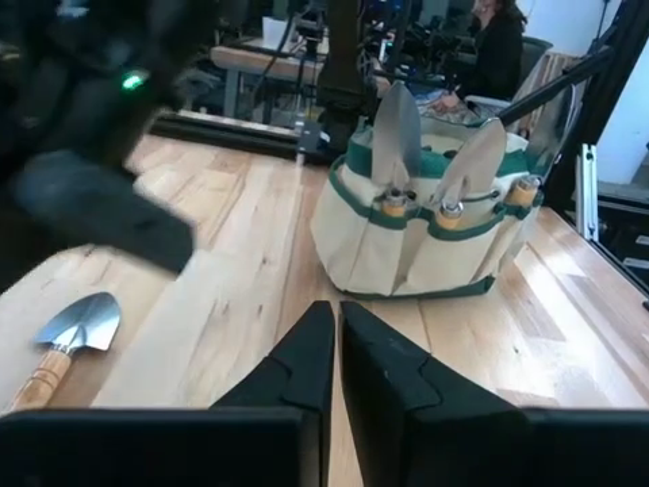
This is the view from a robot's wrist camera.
If the silver blade located at [83, 326] switched sides relative to the gripper, would it end up on the camera's left? No.
Which of the gripper's sides, left or right, faces away from the outer handle located at [34, 394] from the wrist camera's view? Right.
Is the right half of the image free of the silver blade located at [83, 326]? Yes.
